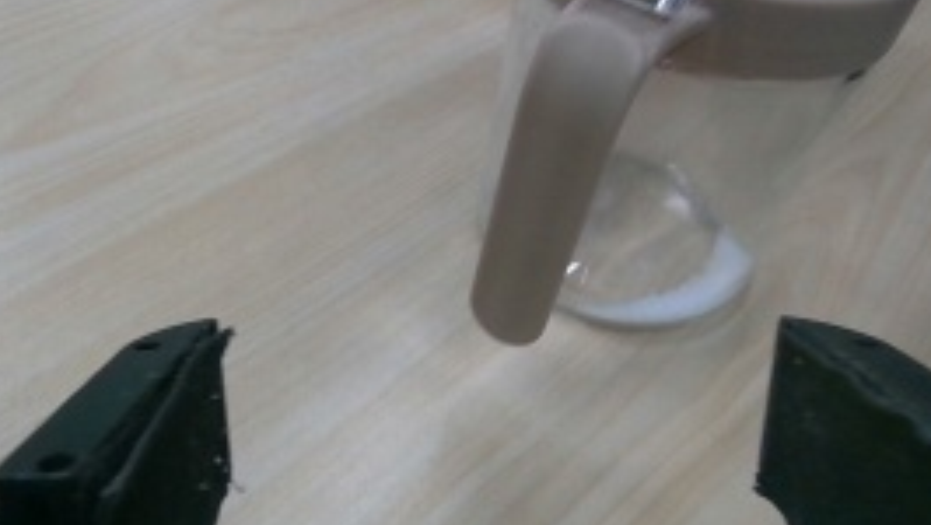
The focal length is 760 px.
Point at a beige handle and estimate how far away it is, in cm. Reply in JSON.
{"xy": [603, 43], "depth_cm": 11.9}
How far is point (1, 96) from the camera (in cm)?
22.6
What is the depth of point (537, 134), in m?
0.128
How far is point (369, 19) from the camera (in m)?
0.277
